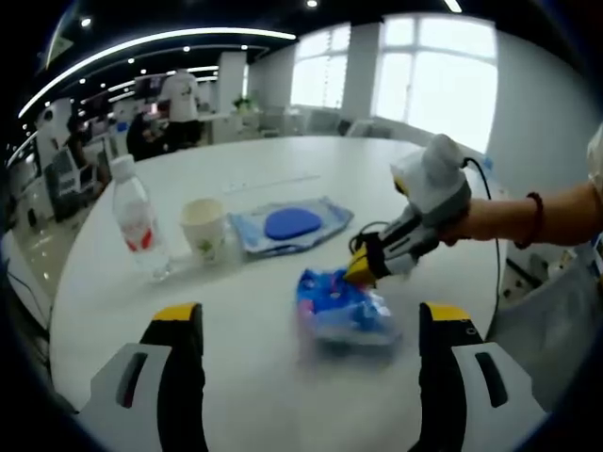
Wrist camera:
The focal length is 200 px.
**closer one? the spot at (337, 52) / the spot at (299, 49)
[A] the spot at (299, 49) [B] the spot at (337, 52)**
[B] the spot at (337, 52)

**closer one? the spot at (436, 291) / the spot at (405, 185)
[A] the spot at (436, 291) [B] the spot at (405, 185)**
[B] the spot at (405, 185)

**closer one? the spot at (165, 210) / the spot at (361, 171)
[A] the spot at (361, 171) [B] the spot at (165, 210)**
[B] the spot at (165, 210)

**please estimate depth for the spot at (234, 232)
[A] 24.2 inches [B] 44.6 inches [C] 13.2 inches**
[C] 13.2 inches

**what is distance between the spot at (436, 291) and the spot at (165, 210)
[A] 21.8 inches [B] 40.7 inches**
[A] 21.8 inches

